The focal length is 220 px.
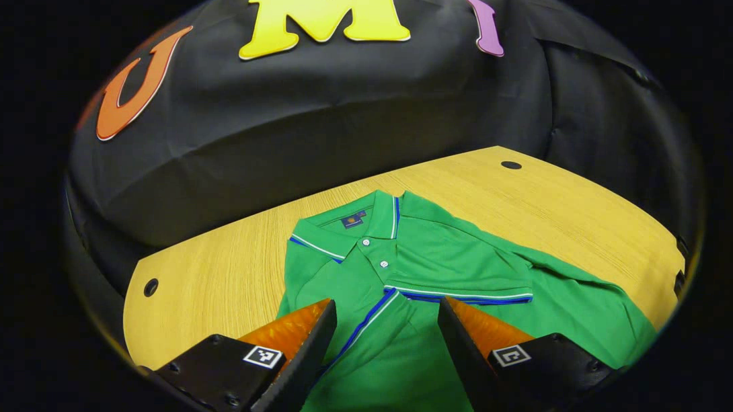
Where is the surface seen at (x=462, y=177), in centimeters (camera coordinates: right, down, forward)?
(18.8, -6.8, 39.3)

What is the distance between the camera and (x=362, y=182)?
42.1cm

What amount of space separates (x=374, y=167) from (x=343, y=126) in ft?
0.40

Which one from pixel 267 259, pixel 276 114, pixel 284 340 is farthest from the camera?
pixel 276 114

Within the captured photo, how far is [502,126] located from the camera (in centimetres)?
52.6

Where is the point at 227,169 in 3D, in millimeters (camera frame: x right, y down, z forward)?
(-254, -78, 328)

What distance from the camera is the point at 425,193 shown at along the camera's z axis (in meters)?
0.35

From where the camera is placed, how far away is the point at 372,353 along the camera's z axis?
13.0 cm

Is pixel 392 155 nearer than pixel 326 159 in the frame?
No

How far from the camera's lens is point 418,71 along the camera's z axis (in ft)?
1.18

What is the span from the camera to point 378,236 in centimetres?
26.2

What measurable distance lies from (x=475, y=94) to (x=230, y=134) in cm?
55.8

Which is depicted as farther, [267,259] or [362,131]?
[362,131]

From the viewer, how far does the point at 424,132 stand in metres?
0.45

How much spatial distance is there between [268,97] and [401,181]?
305 mm

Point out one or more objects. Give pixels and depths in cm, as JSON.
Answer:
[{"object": "green polo shirt", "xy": [444, 261], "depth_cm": 21.0}, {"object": "wooden table", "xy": [228, 275], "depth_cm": 23.9}]

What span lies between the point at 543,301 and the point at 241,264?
370 mm

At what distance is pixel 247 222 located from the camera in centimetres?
35.3
